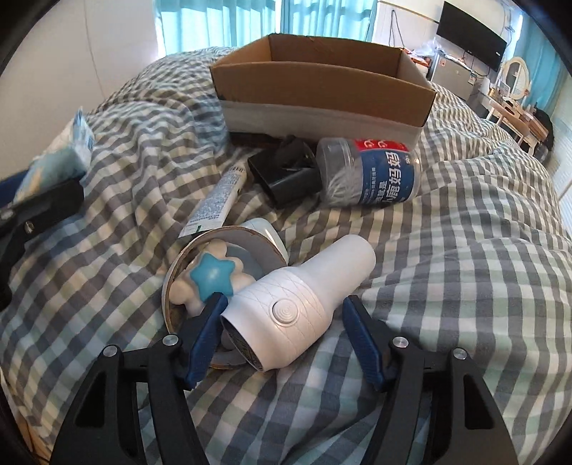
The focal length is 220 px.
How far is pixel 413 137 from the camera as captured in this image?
0.180 m

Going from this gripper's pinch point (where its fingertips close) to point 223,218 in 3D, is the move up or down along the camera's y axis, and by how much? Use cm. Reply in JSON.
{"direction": "up", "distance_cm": 5.0}

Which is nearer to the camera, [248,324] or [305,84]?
[248,324]

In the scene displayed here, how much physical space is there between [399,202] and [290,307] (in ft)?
0.495

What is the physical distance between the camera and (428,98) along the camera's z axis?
0.447ft

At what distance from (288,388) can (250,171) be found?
189 millimetres

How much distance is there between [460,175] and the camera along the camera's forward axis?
7.27 inches

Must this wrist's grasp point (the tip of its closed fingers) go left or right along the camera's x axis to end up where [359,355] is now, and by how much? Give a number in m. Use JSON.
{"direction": "right", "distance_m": 0.029}

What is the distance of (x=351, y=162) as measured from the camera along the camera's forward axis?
16.4 centimetres

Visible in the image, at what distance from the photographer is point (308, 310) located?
0.093 meters

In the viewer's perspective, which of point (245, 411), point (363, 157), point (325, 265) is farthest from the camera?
point (363, 157)

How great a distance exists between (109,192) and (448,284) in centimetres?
22.1

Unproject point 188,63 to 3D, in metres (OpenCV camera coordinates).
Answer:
(-0.198, -0.359, 0.310)

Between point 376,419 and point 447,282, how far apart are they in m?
0.076

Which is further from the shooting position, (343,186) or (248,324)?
(343,186)

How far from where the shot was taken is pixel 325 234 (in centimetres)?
17.6

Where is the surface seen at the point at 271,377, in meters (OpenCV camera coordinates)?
(-0.007, 0.066, 0.091)

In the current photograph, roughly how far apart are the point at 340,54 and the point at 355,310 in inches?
14.23

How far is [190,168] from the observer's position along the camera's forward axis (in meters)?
0.177

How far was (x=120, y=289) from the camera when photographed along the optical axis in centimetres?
9.8

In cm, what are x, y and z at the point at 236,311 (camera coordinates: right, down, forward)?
(-2.1, 3.1, 9.0)

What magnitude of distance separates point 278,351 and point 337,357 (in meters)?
0.027

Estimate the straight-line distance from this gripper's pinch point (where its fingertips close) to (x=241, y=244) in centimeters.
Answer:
4.4

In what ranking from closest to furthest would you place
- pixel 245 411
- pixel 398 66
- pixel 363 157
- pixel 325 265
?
pixel 245 411 → pixel 325 265 → pixel 363 157 → pixel 398 66

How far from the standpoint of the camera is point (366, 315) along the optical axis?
0.292 feet

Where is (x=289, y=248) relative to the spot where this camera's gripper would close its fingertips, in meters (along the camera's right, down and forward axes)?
(0.002, -0.030, 0.044)

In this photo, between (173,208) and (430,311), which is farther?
(173,208)
